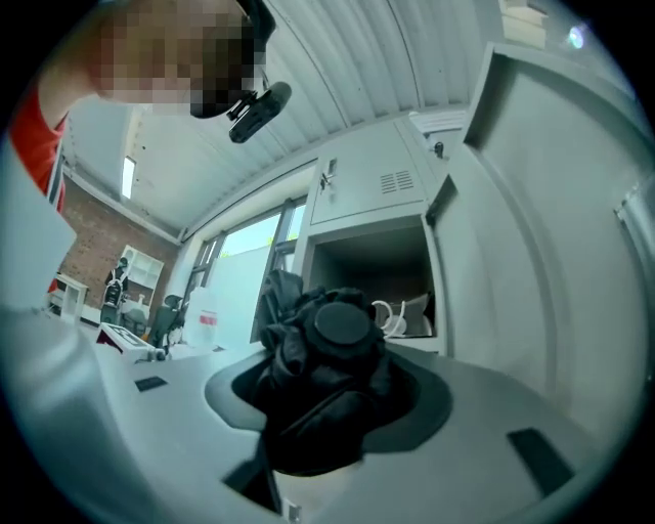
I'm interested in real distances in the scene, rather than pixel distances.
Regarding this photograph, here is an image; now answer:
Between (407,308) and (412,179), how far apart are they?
0.998 ft

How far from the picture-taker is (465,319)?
0.137 m

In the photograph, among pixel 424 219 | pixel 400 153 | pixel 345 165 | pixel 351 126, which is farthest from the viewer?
pixel 351 126

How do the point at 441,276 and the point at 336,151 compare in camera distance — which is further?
the point at 336,151

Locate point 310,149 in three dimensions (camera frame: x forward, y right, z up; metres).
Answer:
(1.365, -0.184, 1.138)

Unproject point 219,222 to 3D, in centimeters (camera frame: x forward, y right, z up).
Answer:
(225.1, -184.4, 66.1)

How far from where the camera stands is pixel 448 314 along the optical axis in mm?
168

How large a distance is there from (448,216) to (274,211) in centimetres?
206.9

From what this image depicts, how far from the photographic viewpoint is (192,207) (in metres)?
2.283

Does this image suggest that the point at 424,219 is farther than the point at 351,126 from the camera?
No

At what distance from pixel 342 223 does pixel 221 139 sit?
83.44 inches

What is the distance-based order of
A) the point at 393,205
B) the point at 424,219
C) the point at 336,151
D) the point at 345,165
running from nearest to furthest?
the point at 424,219
the point at 393,205
the point at 345,165
the point at 336,151

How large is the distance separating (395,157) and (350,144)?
7.95 inches

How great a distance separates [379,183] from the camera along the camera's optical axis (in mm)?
318

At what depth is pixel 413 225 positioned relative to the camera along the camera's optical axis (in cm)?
26.6

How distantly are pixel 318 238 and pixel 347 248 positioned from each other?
0.266 feet

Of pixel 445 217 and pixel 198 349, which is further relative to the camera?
pixel 198 349

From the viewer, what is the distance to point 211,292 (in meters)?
1.006

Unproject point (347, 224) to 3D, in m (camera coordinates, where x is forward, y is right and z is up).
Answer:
(0.310, 0.038, 0.076)

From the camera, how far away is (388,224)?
0.281m

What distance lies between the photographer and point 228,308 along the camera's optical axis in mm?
1624

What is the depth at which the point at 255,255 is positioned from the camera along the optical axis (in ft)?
5.792

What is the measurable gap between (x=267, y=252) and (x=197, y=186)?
1.802m
